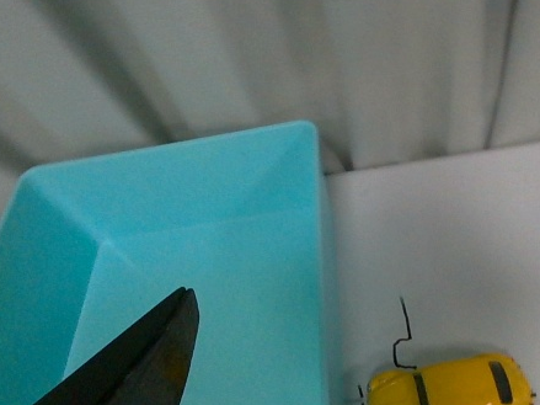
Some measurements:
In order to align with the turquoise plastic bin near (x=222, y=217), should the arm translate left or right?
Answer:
left
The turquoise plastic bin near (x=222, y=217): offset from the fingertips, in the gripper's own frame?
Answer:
left by 120 mm, then down by 180 mm, then forward by 301 mm
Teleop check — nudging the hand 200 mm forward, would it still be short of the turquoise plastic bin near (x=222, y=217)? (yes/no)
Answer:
yes
